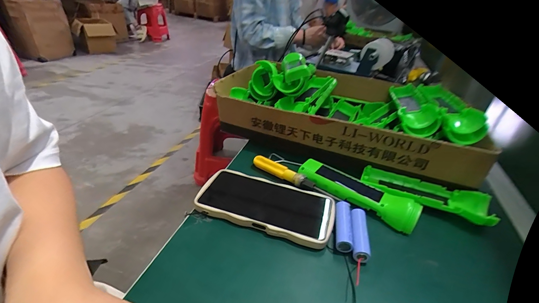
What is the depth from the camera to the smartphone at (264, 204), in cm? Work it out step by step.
Edge pixels: (202, 186), (333, 228)
True span across the view ≈ 17.2 cm
Apparent span = √((333 − 202)² + (228 − 186)²) = 138 px
Focal length ≈ 270 px
Distance from the camera = focal length × true span ÷ apparent span = 270 × 17.2 ÷ 138 = 33.7 cm
